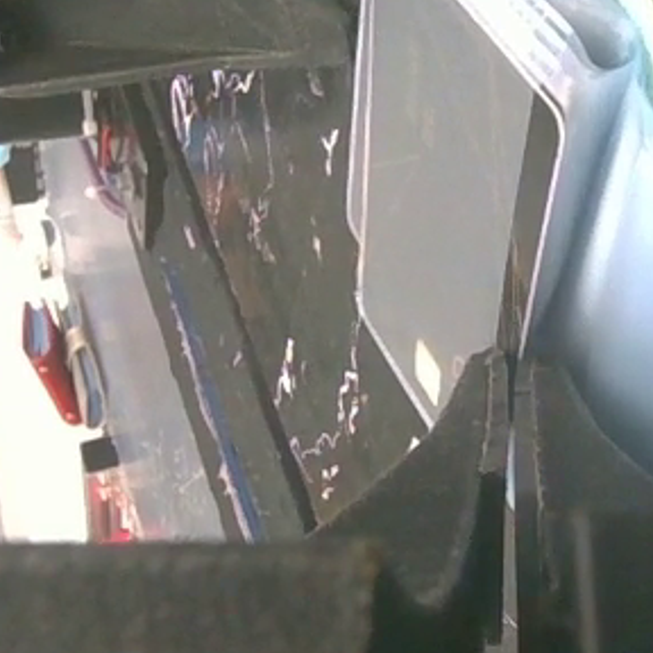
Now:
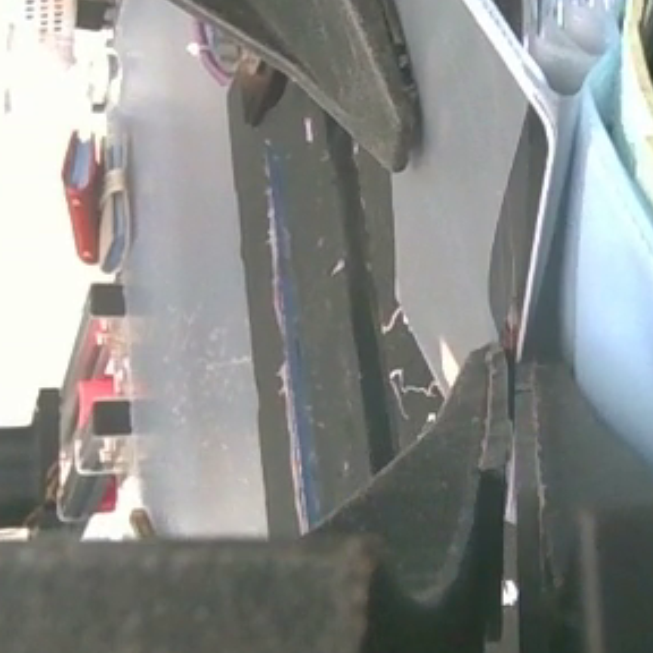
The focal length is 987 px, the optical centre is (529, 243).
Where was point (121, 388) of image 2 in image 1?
[134, 536]
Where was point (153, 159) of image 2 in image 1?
[104, 308]
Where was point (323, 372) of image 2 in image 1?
[252, 462]
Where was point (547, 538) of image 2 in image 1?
on the gripper
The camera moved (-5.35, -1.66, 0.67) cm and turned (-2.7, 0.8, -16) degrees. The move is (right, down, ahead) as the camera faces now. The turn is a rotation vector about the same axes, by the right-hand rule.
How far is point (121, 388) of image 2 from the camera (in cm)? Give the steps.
Match in image 1: (134, 536)
Lens distortion: small
Without the rotation = (134, 536) rotated by (2.7, -0.8, 16) degrees = (63, 367)
Parallax in x = 63 − 121 = -58 px
Pixels from centre = 63 − 529 = -466 px
Depth = (focal length × move right − pixels from centre × move ahead) ÷ parallax = (987 × (-5.35) − (-466) × 0.67) ÷ (-58) = (-5280.45 − (-312.22)) ÷ (-58) = -4968.23 ÷ (-58) = 85.7 cm
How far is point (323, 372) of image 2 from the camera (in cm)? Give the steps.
Match in image 1: (252, 462)
Lens distortion: small
Without the rotation = (252, 462) rotated by (2.7, -0.8, 16) degrees = (196, 329)
Parallax in x = 196 − 323 = -127 px
Pixels from centre = 196 − 529 = -333 px
Depth = (focal length × move right − pixels from centre × move ahead) ÷ parallax = (987 × (-5.35) − (-333) × 0.67) ÷ (-127) = (-5280.45 − (-223.11)) ÷ (-127) = -5057.34 ÷ (-127) = 39.8 cm
